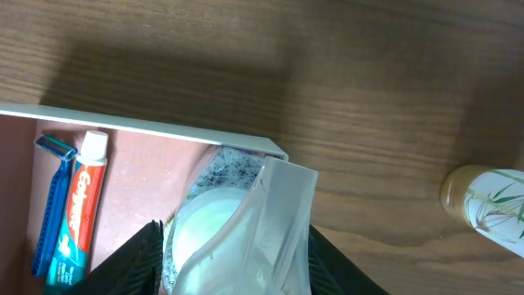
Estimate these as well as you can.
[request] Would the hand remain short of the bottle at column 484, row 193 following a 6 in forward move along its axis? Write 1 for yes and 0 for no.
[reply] 0
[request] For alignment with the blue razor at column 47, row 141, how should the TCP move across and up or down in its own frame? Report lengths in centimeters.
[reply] Left: 14.0 cm, down: 2.9 cm
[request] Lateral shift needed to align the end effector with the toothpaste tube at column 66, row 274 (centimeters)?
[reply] Left: 12.9 cm
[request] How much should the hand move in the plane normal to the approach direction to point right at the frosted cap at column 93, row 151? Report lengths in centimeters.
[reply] Left: 10.1 cm, down: 3.2 cm
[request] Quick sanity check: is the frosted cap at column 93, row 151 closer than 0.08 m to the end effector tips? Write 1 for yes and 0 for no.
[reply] 0
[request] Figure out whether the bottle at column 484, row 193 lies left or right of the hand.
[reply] Right
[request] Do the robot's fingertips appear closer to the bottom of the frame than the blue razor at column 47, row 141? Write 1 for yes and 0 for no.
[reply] 1
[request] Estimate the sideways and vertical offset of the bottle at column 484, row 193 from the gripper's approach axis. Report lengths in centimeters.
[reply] Right: 17.0 cm, down: 4.6 cm
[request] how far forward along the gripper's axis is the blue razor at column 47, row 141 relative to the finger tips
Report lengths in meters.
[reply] Around 0.137 m
